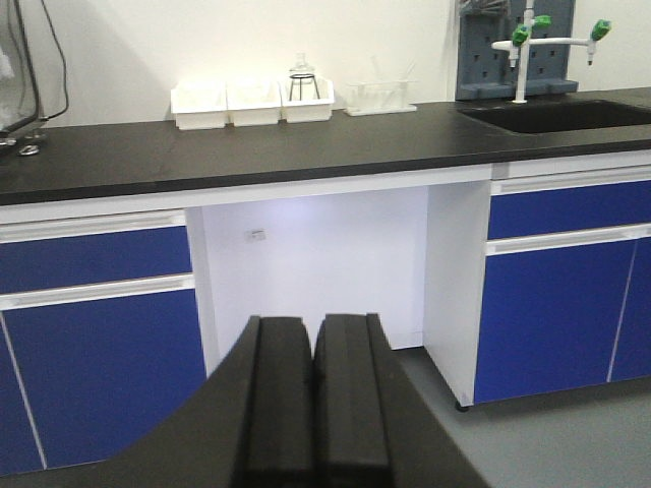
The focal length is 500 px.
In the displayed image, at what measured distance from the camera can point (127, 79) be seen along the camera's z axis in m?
1.585

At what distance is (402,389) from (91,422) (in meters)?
1.266

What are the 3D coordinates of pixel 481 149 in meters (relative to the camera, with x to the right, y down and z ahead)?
(0.361, -0.155, 1.075)

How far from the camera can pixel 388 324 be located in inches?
63.33

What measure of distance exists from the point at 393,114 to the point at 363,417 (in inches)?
60.32

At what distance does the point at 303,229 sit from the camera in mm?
1452

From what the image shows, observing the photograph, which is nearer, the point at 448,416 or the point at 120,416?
the point at 120,416

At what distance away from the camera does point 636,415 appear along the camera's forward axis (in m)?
1.357

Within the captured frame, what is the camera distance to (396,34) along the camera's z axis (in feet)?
5.432

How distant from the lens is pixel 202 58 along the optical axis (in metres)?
1.595

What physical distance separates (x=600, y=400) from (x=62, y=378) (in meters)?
1.400

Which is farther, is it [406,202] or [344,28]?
[344,28]

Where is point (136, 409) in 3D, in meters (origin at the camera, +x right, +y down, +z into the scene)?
(-0.404, 0.430, 1.167)

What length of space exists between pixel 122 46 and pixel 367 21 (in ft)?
2.527

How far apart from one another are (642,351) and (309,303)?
91.5 cm

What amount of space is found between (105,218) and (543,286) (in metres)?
1.003

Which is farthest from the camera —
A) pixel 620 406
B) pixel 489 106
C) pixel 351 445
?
pixel 489 106

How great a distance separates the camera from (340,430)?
0.077m

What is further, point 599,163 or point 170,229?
point 599,163

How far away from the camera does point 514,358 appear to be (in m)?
1.281

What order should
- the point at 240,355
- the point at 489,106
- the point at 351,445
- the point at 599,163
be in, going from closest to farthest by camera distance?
the point at 351,445 < the point at 240,355 < the point at 599,163 < the point at 489,106

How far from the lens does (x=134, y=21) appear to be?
5.018 ft

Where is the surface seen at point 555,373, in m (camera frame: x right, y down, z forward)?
(0.636, 0.395, 1.323)
